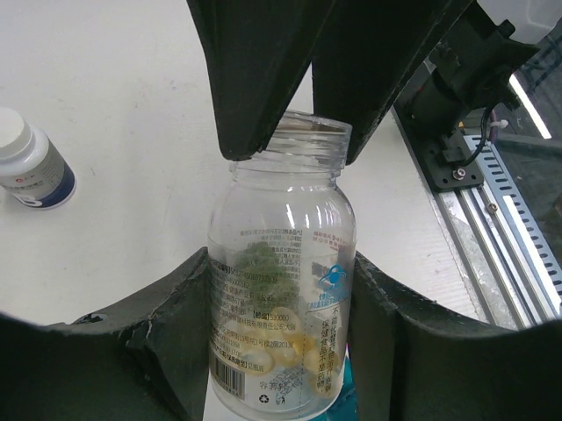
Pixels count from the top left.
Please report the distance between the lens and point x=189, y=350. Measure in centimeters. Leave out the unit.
9.8

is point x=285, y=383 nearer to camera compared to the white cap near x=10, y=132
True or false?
true

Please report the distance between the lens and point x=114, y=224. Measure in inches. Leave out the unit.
12.3

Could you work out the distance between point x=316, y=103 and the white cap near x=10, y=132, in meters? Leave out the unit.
0.235

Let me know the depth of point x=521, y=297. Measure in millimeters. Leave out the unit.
355

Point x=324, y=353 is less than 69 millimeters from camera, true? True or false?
false

